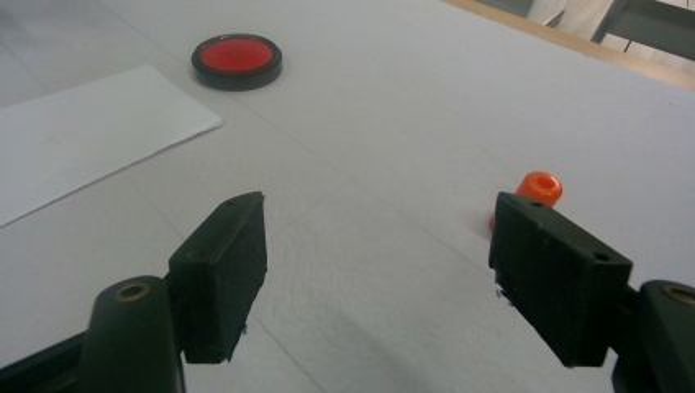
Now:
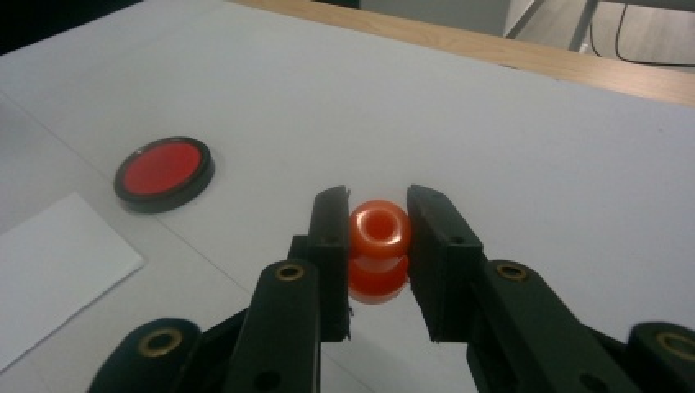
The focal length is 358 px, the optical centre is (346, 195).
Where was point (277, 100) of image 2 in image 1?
[337, 28]
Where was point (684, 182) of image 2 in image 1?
[684, 141]
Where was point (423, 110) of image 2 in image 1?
[470, 57]
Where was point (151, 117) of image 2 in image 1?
[216, 19]
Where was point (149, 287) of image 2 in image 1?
[229, 142]
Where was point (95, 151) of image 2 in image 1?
[164, 36]
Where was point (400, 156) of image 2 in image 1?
[450, 86]
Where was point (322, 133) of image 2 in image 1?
[379, 58]
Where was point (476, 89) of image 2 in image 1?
[516, 50]
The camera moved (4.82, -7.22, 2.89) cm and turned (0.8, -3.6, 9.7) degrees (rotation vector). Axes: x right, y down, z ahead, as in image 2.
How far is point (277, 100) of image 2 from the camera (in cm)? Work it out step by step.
In image 1: (337, 28)
Lens distortion: small
Without the rotation = (337, 28) rotated by (-0.8, 3.6, -9.7) degrees = (332, 36)
Shift in y = 36 - 100 = -64 px
Pixels from centre = 36 - 195 = -159 px
Depth = (focal length * move down - pixels from centre * move ahead) / shift = (358 * (-7.22) - (-159) * 2.89) / (-64) = (-2584.76 - (-459.51)) / (-64) = -2125.25 / (-64) = 33.2 cm
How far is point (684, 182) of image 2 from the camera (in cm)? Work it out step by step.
In image 1: (684, 141)
Lens distortion: small
Without the rotation = (684, 141) rotated by (-0.8, 3.6, -9.7) degrees = (713, 81)
Shift in y = 81 - 182 = -101 px
Pixels from centre = 81 - 195 = -114 px
Depth = (focal length * move down - pixels from centre * move ahead) / shift = (358 * (-7.22) - (-114) * 2.89) / (-101) = (-2584.76 - (-329.46)) / (-101) = -2255.3 / (-101) = 22.3 cm
